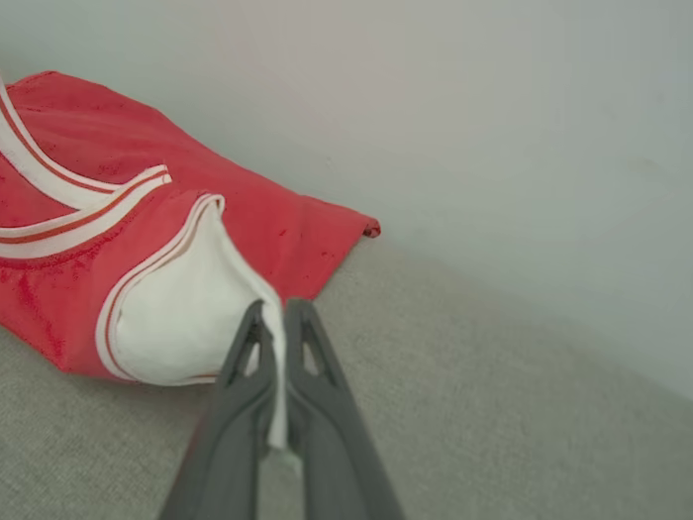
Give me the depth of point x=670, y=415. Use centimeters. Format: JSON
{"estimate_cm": 34.0}
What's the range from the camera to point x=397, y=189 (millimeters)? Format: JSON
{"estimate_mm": 549}
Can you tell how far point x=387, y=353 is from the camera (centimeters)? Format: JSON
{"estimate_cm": 29.0}
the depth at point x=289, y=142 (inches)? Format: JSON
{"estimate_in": 22.2}
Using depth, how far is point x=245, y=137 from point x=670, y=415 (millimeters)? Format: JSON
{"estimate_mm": 486}
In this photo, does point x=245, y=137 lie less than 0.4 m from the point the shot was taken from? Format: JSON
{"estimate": false}
